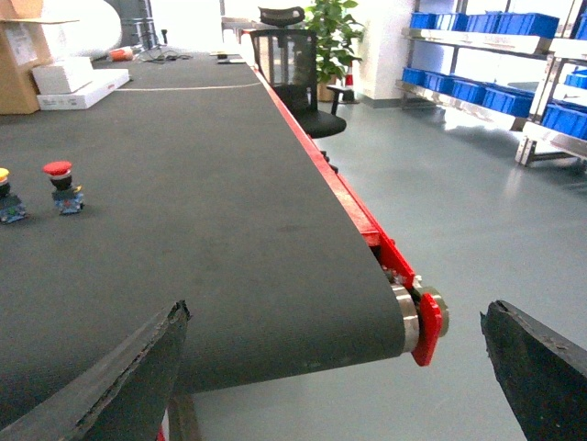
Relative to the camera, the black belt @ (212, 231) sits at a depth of 0.554 metres.
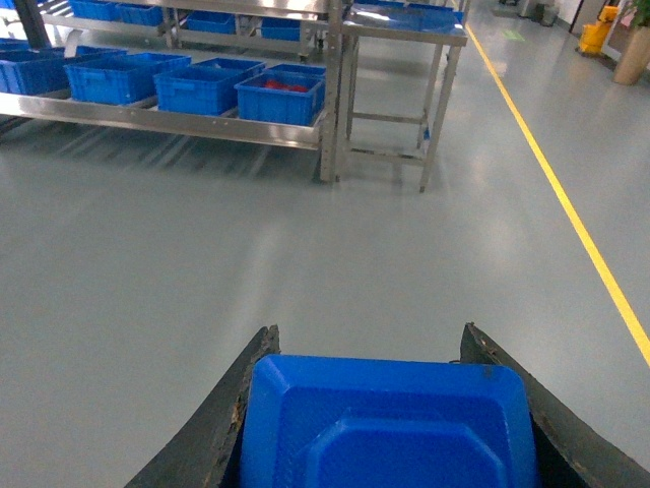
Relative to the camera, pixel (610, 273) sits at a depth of 1.788 metres.
